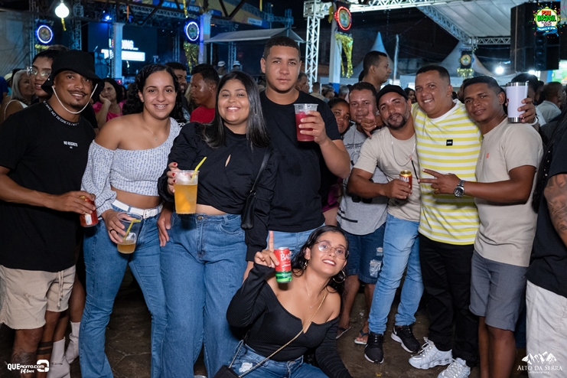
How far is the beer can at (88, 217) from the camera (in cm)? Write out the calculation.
Endpoints: (82, 196), (88, 227)
True span ≈ 12.9 cm
Span in pixels = √((88 - 82)² + (227 - 196)²) = 32 px
Focal length ≈ 570 px
Distance from the camera = focal length × true span / span in pixels = 570 × 12.9 / 32 = 229.8 cm
